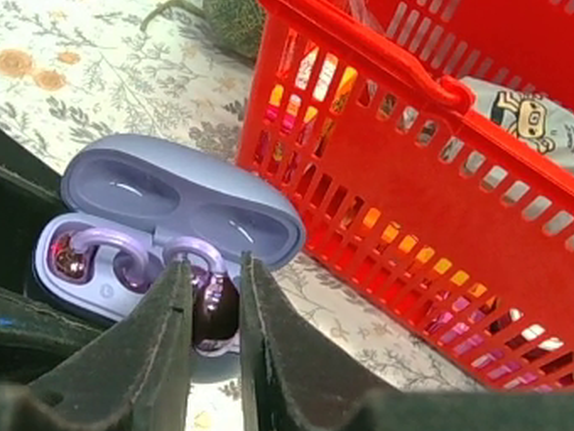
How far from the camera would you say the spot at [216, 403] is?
0.491 meters.
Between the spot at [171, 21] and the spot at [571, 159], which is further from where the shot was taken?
The spot at [171, 21].
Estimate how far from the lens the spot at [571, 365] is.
0.497 meters.
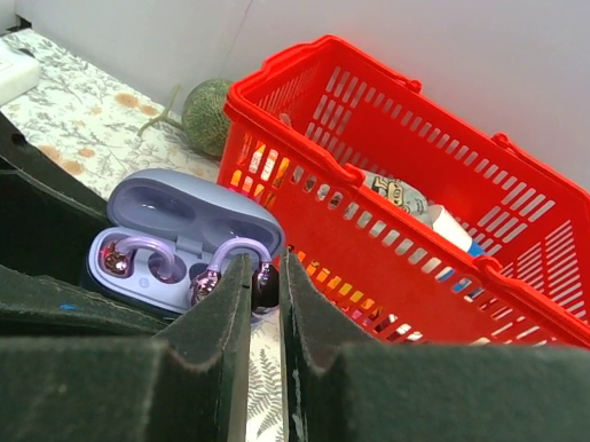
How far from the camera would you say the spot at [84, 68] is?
0.759 meters.
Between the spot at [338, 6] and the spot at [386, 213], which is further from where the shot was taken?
The spot at [338, 6].
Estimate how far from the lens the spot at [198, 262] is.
0.154 meters.
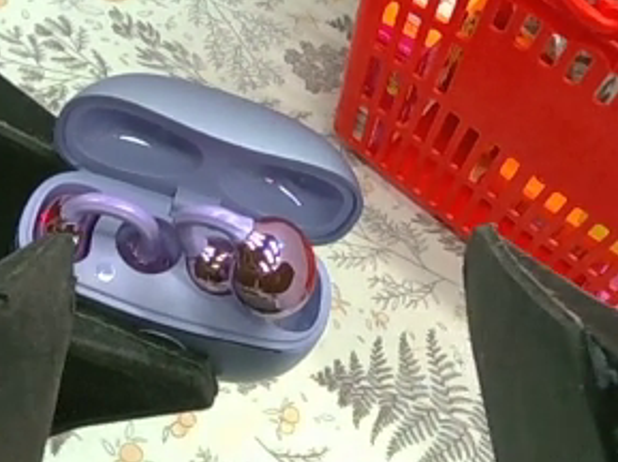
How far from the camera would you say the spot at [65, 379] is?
0.159 meters.
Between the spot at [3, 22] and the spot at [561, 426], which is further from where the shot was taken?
The spot at [3, 22].
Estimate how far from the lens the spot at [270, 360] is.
0.166 meters.
